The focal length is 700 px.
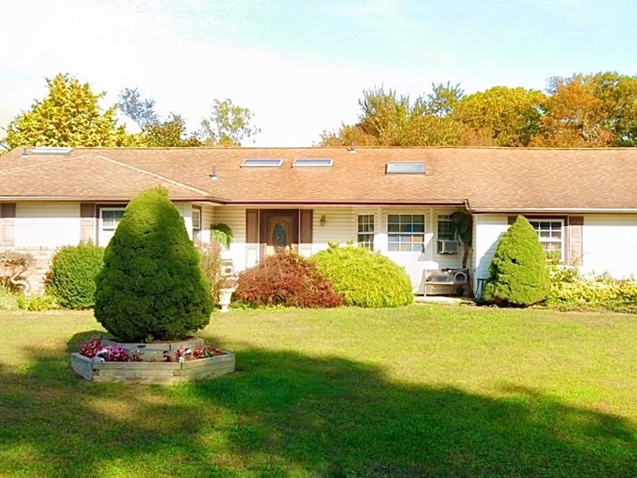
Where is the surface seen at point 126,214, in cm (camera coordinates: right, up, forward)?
(-239, 31, 863)

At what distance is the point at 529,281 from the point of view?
16922 mm

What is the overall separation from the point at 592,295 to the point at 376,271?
5177 millimetres

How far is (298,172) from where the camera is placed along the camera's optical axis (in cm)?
2232

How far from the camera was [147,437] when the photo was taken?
18.7 feet

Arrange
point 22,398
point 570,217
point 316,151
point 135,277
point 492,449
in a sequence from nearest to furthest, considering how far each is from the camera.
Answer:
1. point 492,449
2. point 22,398
3. point 135,277
4. point 570,217
5. point 316,151

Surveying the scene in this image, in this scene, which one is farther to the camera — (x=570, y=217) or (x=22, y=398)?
(x=570, y=217)

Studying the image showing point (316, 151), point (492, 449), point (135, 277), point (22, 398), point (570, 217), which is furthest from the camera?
point (316, 151)

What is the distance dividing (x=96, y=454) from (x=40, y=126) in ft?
105

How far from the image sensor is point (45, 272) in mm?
16880

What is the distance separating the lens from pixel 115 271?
8.27 meters

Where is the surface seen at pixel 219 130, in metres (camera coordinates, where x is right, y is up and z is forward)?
(-7.11, 7.78, 50.48)

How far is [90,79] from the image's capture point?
3572cm

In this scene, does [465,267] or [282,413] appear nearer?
[282,413]

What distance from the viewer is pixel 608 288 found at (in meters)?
17.5

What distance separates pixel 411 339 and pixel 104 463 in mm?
7083

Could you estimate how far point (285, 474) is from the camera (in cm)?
493

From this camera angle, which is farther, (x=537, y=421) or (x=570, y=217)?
(x=570, y=217)

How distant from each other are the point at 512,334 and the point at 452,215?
8713mm

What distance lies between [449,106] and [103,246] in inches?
1171

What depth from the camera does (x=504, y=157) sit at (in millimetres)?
23799

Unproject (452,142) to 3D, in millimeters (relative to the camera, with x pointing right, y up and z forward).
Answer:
(6802, 4919, 36572)

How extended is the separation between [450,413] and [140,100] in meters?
48.3
